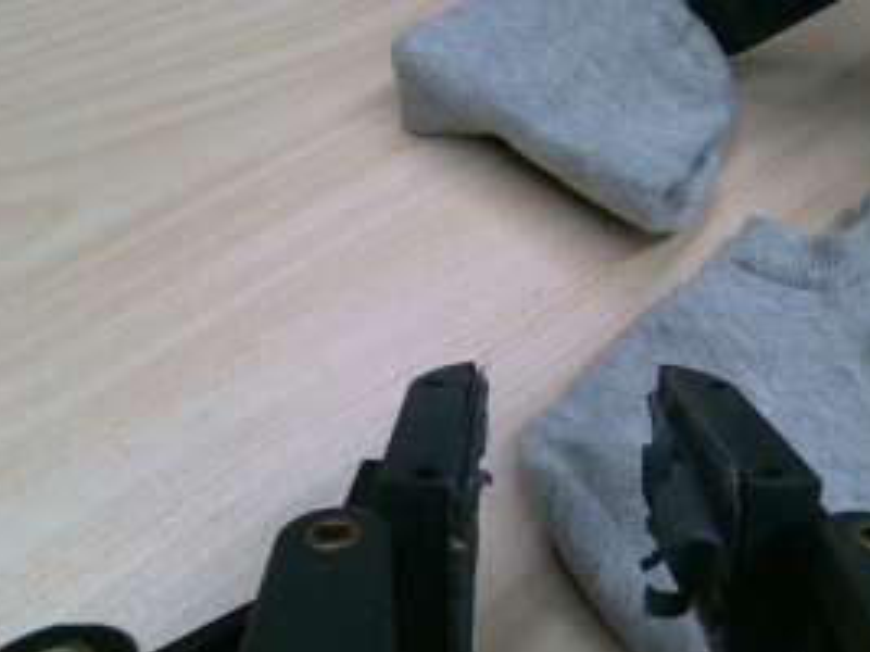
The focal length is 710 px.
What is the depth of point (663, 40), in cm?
19.5
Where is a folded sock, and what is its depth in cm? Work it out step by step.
Location: (584, 79)
Edge pixels: (402, 117), (731, 117)
Apparent size = 731 − 402 = 329 px
True size ≈ 9.0 cm
Depth = focal length × true size ÷ apparent size = 710 × 9.0 ÷ 329 = 19.4 cm
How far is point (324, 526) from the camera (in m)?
0.071
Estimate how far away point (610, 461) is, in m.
0.139
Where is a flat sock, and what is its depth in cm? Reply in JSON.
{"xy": [865, 363], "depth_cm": 16.3}
